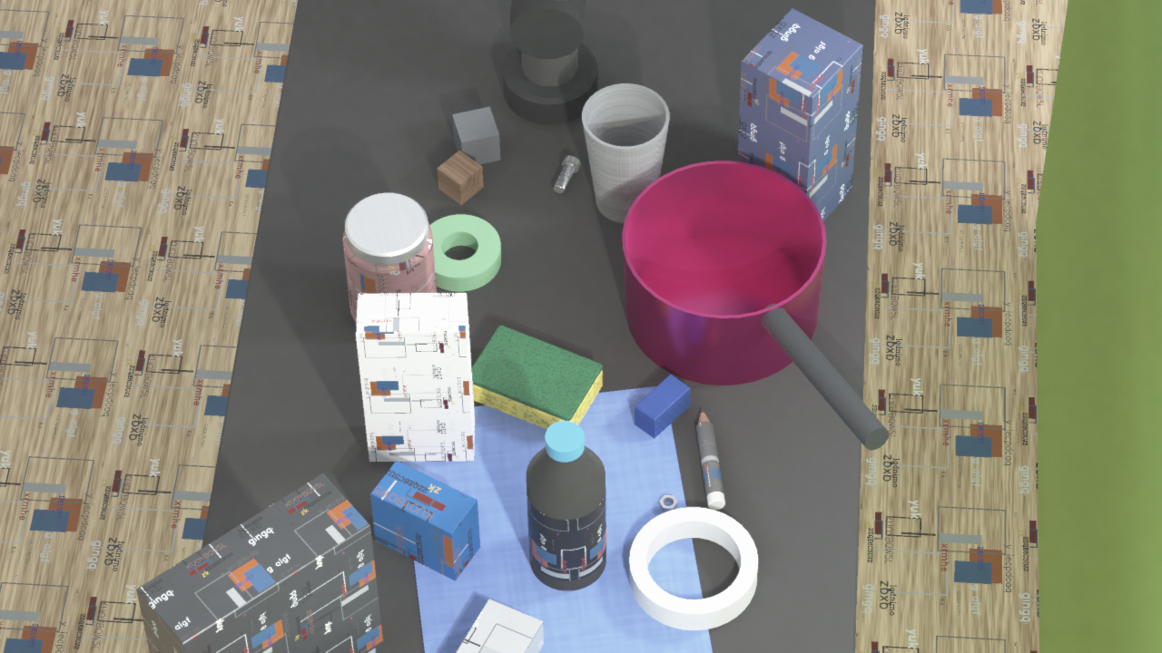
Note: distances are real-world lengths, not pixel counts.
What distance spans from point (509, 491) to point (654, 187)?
0.292 m

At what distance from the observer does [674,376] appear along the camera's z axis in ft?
9.179

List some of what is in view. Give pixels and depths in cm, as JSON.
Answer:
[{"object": "block", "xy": [662, 406], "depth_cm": 277.8}, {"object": "bolt", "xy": [566, 172], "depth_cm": 295.9}]

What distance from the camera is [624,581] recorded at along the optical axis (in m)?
2.705

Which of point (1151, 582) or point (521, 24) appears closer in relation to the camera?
point (1151, 582)

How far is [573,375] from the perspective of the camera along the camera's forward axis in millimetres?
2796

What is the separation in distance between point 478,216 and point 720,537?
0.405m

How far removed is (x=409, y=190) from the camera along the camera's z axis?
116.70 inches

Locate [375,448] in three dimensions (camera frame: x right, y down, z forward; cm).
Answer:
(-16.9, 10.0, 276.6)

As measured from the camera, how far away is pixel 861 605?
380.8 centimetres

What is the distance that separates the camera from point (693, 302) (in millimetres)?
2878

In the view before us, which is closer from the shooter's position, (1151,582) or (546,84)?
(1151,582)

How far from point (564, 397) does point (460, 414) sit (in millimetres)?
100

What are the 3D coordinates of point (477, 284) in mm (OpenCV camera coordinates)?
(-89, -36, 2891)

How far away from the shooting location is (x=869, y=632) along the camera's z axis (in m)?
3.785

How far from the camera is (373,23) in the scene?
308.9 centimetres

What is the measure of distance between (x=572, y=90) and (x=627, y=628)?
54.8 cm

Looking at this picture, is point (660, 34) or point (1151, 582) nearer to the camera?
point (1151, 582)
